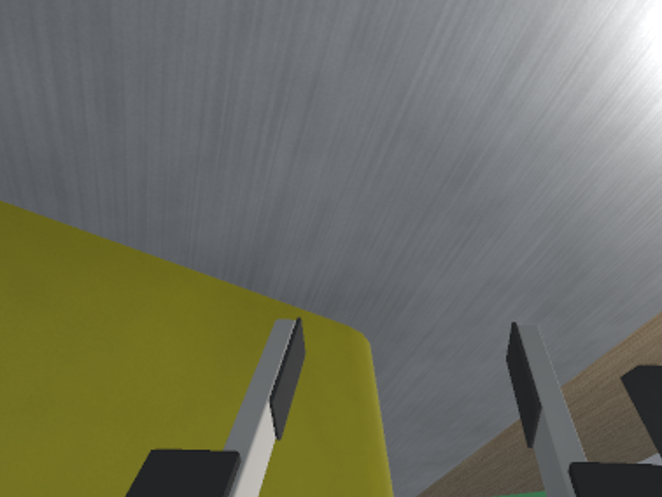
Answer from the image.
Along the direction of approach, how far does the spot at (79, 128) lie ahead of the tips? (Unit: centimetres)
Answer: 3 centimetres
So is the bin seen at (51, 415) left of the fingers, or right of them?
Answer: Left
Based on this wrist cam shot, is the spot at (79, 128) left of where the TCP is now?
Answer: Yep
